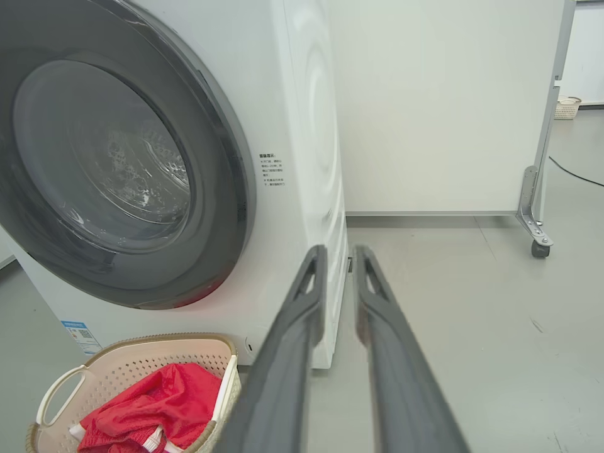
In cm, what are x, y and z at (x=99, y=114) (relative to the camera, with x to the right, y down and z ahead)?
(-27.5, -15.2, 42.9)

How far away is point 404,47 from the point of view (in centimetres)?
74.9

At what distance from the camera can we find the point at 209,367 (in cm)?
55.1

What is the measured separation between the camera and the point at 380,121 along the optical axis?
84.9 cm

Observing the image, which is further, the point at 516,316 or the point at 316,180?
the point at 516,316

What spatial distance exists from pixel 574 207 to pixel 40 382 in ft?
5.05

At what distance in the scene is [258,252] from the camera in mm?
447

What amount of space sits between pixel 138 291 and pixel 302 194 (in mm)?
304

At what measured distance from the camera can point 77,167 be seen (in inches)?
19.32

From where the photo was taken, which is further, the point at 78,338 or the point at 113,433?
the point at 78,338

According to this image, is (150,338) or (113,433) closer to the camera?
(113,433)

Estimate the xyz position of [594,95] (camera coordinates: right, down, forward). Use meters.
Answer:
(2.070, -0.936, 1.970)

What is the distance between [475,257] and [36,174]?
0.95m

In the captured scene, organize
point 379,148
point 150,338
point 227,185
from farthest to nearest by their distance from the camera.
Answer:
point 379,148 → point 150,338 → point 227,185

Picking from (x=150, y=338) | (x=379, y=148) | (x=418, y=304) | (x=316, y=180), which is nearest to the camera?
(x=316, y=180)

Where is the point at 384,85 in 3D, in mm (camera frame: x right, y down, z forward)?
(214, -374, 802)

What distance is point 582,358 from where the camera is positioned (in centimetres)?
49.8

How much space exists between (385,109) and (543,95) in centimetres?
40.2

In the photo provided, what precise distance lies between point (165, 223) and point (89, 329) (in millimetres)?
317

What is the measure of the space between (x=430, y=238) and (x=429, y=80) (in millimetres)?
448

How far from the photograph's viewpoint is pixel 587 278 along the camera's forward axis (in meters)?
0.67

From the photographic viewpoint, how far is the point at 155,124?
0.41 meters

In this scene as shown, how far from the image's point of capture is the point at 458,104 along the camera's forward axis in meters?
0.78
